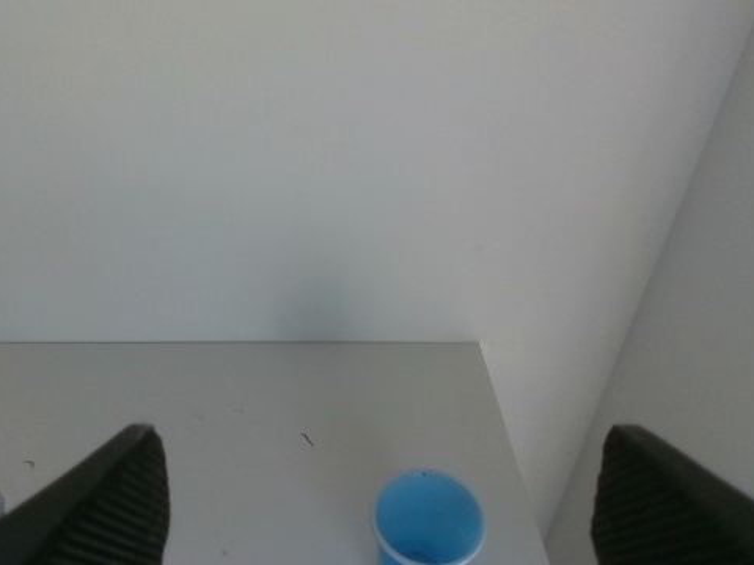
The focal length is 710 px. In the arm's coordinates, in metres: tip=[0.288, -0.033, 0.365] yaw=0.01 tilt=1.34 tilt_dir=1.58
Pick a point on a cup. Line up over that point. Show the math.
Cup: at (428, 512)
Going straight down, the gripper lands: below the image
Offset right in the image: about 0.053 m
Offset up in the image: about 0.230 m
Image right, in the arm's axes = (cos(yaw), sin(yaw)) = (cos(0.01), sin(0.01)) = (1.000, 0.010)
Image up, in the arm's axes = (-sin(yaw), cos(yaw)) = (-0.010, 1.000)
Move = offset right * image right + offset up * image up = 0.053 * (1.000, 0.010) + 0.230 * (-0.010, 1.000) = (0.051, 0.231) m
Goal = tip + move = (0.288, -0.033) + (0.051, 0.231) = (0.339, 0.198) m
Distance to move = sqrt(0.051^2 + 0.231^2) = 0.237 m
Already lined up (within 0.02 m)? 0.237 >= 0.02, so no
